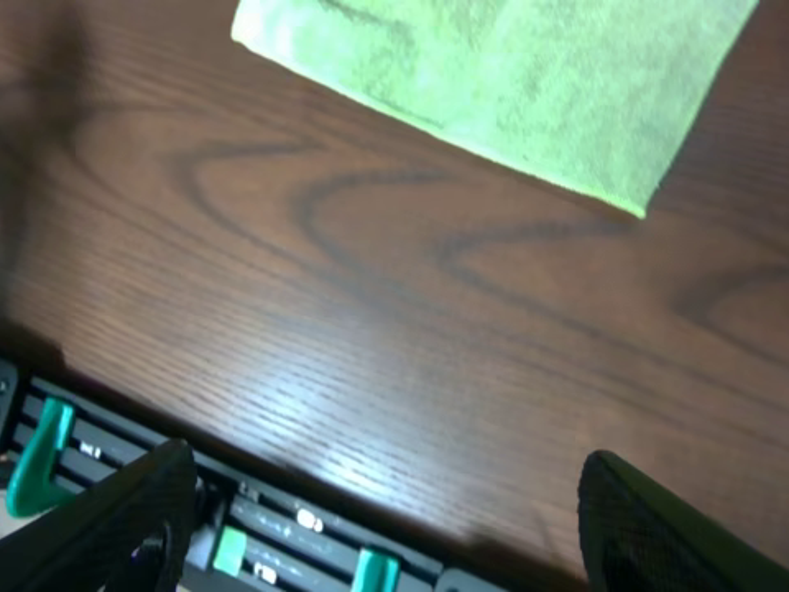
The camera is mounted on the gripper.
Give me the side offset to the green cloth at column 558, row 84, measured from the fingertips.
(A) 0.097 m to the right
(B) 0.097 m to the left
(A) 0.097 m to the right
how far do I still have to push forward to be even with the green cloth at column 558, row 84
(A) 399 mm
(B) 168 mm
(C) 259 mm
(C) 259 mm
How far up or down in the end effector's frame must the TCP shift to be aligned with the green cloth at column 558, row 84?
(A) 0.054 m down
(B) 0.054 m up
(B) 0.054 m up
